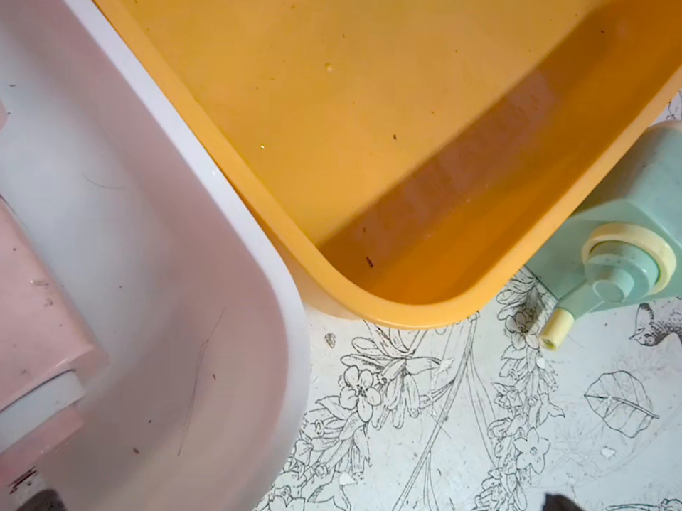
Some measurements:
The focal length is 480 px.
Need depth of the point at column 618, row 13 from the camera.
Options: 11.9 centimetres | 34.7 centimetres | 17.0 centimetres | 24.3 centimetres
34.7 centimetres

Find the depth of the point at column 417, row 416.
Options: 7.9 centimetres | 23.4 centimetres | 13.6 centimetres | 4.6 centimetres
23.4 centimetres

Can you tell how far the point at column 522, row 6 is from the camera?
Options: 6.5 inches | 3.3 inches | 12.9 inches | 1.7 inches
12.9 inches

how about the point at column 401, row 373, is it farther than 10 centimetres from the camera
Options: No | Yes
Yes

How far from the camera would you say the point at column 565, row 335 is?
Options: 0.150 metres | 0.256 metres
0.256 metres

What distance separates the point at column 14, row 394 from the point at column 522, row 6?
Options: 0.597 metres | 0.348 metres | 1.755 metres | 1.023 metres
0.348 metres

